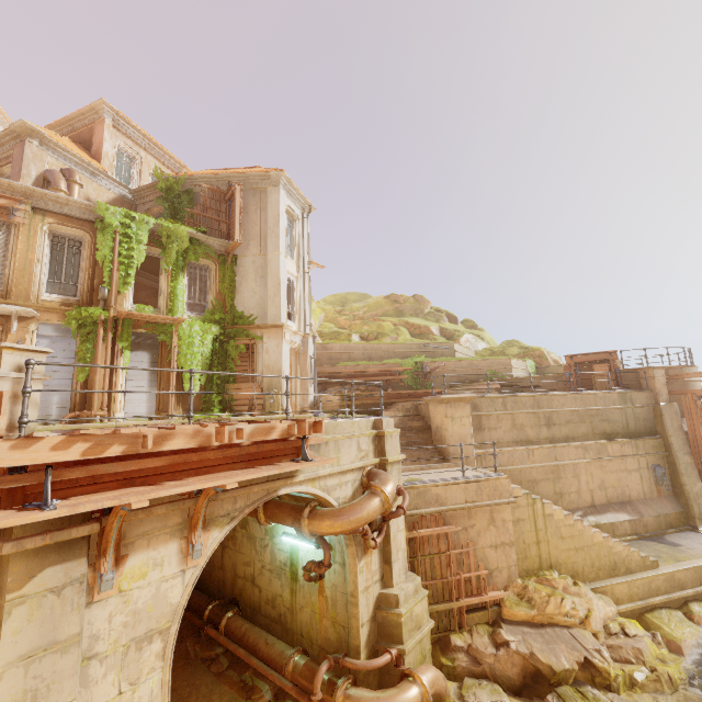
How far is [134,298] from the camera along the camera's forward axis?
23.2m

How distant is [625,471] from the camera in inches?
594

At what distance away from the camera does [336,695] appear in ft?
22.9

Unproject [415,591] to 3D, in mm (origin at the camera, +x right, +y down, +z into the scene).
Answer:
(1567, 5879, 8570)

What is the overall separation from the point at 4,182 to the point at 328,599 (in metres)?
17.8

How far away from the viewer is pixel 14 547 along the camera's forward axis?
363 cm

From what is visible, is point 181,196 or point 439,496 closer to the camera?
point 439,496

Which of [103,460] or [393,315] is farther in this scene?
[393,315]

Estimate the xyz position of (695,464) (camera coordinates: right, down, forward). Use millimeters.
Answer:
(15487, 5097, 15758)

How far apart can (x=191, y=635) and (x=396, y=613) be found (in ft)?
21.9

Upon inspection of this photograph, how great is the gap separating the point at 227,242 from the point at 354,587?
1630 centimetres

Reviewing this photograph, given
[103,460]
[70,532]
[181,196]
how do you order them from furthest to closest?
[181,196] → [103,460] → [70,532]

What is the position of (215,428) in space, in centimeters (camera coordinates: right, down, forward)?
(-192, 110, 498)

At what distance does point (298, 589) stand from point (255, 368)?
10.6 metres

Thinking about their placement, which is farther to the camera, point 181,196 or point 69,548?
point 181,196

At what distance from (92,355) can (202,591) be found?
9.73 m

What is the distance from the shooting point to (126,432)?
12.9 feet

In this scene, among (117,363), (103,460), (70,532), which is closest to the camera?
(70,532)

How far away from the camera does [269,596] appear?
31.6 feet

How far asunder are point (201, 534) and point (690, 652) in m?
13.9

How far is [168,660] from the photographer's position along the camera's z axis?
477 centimetres

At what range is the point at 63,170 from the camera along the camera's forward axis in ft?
54.5

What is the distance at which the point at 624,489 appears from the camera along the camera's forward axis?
1491cm
